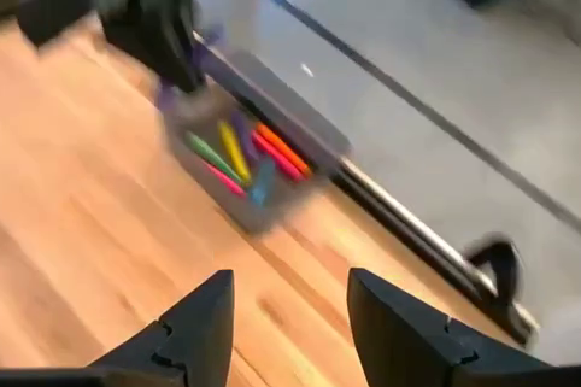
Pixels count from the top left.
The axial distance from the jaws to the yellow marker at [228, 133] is 16.1 inches.
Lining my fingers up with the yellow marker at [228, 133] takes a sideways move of 1.9 inches left.
